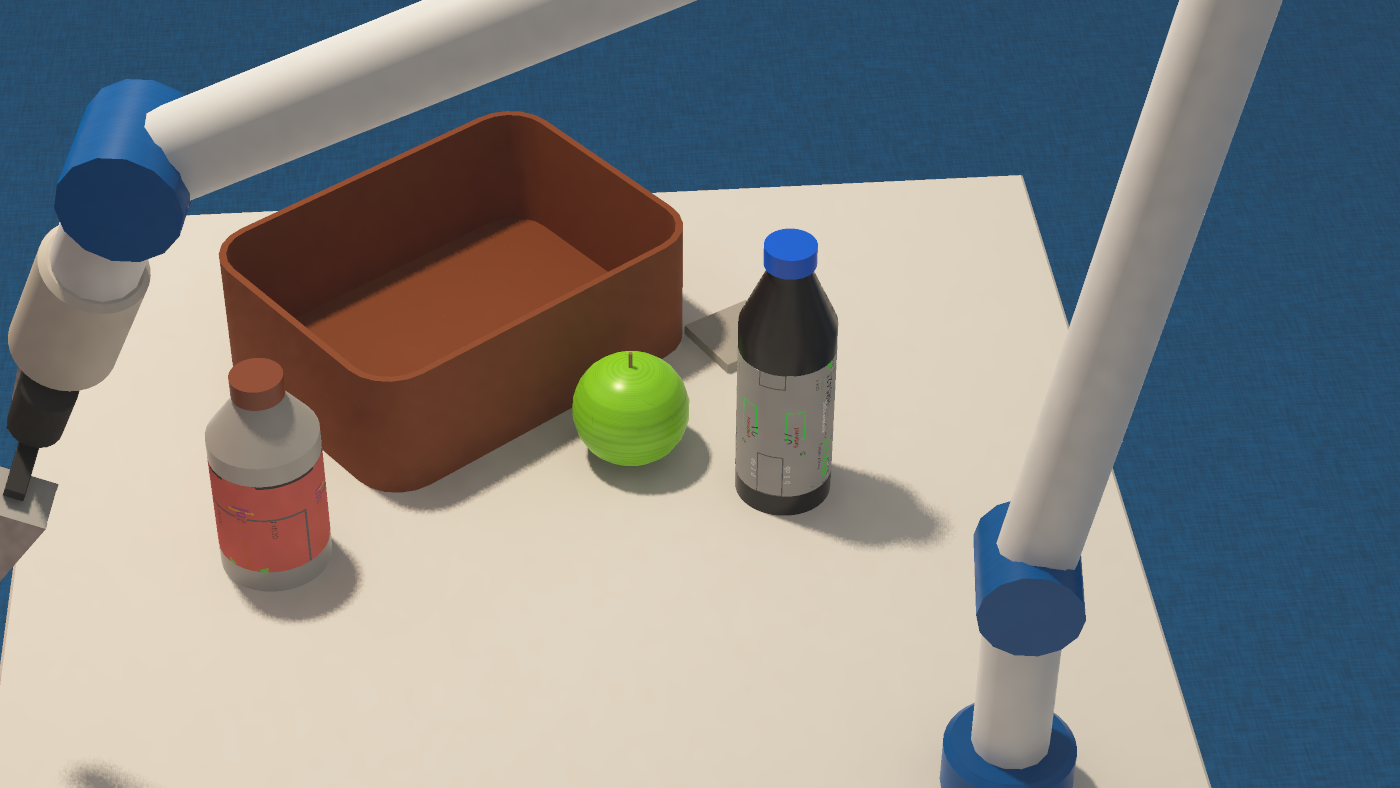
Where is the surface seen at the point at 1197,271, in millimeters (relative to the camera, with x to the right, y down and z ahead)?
(547, -135, 3139)

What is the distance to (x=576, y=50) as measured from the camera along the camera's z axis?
3470 millimetres

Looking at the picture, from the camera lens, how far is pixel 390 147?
10.859 ft

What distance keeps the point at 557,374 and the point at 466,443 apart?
0.072m

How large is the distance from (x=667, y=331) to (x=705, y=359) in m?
0.031

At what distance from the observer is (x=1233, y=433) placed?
9.610 ft

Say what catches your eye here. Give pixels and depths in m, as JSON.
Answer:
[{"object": "bottle", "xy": [786, 381], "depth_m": 1.605}]

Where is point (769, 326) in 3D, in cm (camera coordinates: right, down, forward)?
(3.9, -3.8, 159.0)

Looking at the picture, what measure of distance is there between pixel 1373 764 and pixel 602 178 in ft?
3.702

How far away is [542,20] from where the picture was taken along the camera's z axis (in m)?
1.143

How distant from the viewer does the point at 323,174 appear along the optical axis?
3268 mm

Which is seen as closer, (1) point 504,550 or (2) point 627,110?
(1) point 504,550

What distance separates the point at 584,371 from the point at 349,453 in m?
0.154

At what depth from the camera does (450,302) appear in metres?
1.819

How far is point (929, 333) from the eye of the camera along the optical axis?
1803 mm

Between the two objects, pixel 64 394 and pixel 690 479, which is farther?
pixel 690 479

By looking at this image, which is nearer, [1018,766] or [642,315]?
[1018,766]

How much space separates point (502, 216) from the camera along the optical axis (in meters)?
1.887
